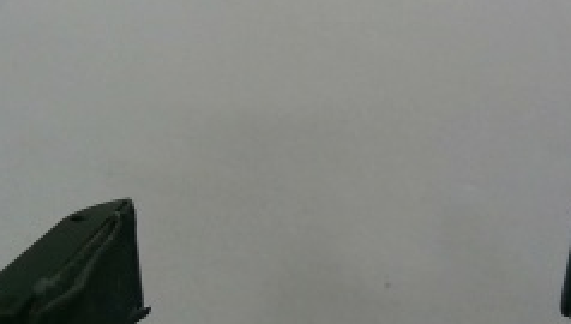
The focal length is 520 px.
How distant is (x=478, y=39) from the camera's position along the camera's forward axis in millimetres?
207

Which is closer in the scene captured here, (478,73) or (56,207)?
(56,207)

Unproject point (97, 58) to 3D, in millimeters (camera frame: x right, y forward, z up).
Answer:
(-70, 199, 38)

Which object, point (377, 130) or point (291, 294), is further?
point (377, 130)

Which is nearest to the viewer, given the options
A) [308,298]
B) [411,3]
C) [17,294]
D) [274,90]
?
[17,294]

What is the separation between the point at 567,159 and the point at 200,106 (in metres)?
0.126

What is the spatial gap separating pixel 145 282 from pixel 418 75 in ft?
0.396

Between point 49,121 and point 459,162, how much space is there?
13.8cm

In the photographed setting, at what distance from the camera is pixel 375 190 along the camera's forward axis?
0.163 meters

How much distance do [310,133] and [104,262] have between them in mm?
106

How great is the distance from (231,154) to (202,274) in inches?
1.69

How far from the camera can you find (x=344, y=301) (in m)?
0.141

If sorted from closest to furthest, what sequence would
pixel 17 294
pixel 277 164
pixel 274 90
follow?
pixel 17 294 < pixel 277 164 < pixel 274 90

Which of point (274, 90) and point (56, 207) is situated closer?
point (56, 207)

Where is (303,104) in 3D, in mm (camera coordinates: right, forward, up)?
(7, 185, 20)

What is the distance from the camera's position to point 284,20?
21.3cm

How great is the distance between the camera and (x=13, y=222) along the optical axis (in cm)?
15.6

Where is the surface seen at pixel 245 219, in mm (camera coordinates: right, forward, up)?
(-12, 157, -17)

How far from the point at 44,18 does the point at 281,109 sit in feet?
0.350

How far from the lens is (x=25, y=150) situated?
173 millimetres

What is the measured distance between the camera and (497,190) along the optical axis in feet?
0.533

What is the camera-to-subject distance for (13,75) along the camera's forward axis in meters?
0.194

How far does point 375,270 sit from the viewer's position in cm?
14.7
